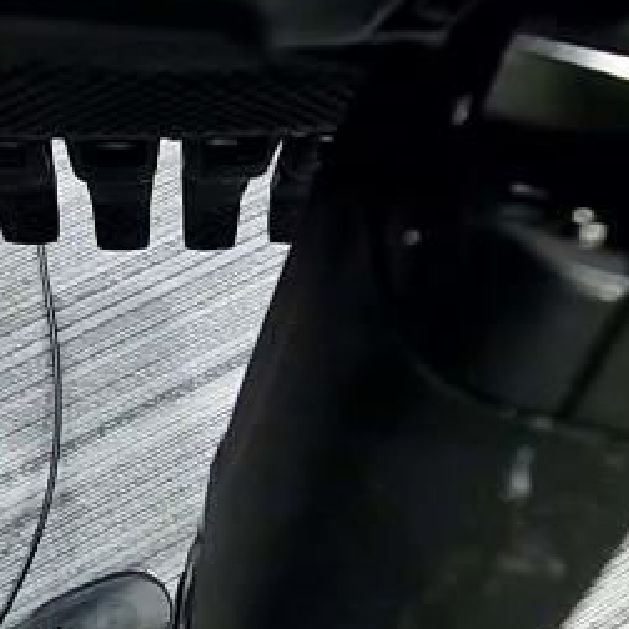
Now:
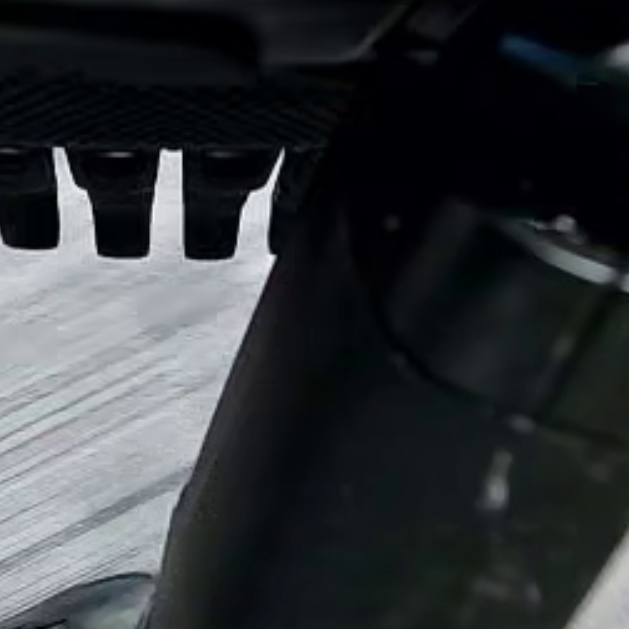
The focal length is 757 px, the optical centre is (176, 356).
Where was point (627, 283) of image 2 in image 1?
on the gripper
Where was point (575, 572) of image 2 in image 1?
on the gripper
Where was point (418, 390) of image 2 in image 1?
on the gripper
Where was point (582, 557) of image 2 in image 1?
on the gripper
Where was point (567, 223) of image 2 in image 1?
on the gripper
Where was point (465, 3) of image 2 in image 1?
on the gripper
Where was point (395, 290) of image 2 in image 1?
on the gripper
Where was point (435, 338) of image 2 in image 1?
on the gripper
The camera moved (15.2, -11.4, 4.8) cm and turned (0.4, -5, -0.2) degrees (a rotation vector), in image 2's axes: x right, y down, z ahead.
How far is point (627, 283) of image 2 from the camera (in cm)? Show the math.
In image 1: it moves with the camera, so can't triangulate
Estimated depth ~ 5.2 cm
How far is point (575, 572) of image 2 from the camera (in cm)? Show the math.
In image 1: it moves with the camera, so can't triangulate
Estimated depth ~ 6.2 cm
